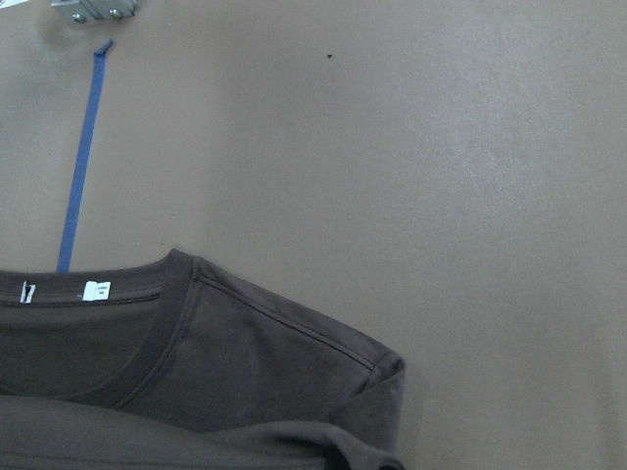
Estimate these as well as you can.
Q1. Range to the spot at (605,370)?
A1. ~242 mm

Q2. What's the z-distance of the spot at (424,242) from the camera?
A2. ~278 mm

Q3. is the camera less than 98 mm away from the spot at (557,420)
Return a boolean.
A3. false

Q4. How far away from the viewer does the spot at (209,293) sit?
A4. ~290 mm

